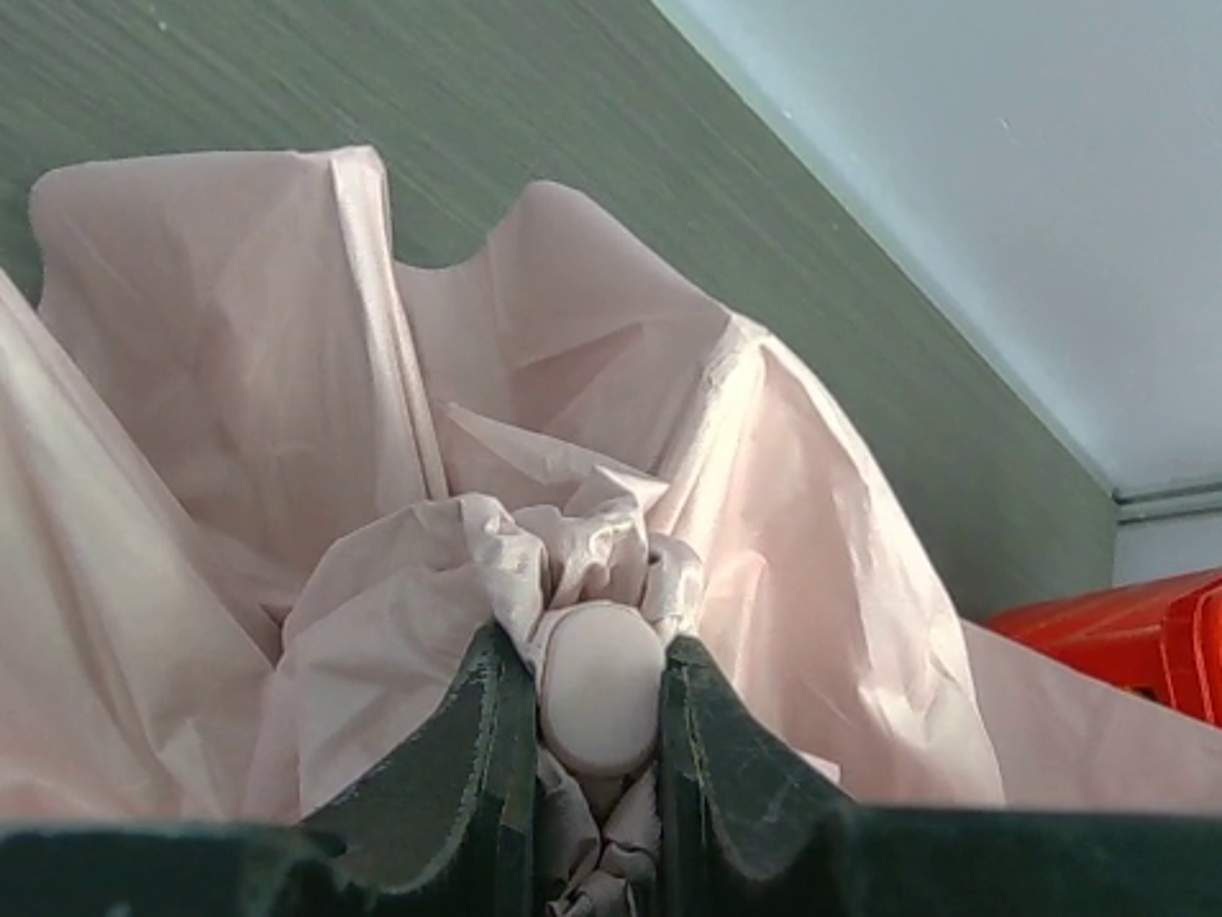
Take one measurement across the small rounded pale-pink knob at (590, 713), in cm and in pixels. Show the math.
True size ≈ 2.3 cm
Endpoints: (583, 776), (603, 601)
Apparent size = √((603 − 583)² + (776 − 601)²) = 176 px
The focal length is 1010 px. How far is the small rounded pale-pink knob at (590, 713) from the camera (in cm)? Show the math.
Distance from the camera = focal length × true size / apparent size = 1010 × 2.3 / 176 = 13.2 cm
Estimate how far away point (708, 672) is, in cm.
12.8
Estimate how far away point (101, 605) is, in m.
0.260
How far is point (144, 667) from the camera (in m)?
0.263
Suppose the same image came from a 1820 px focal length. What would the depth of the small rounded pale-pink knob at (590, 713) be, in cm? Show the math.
Distance from the camera = focal length × true size / apparent size = 1820 × 2.3 / 176 = 23.8 cm
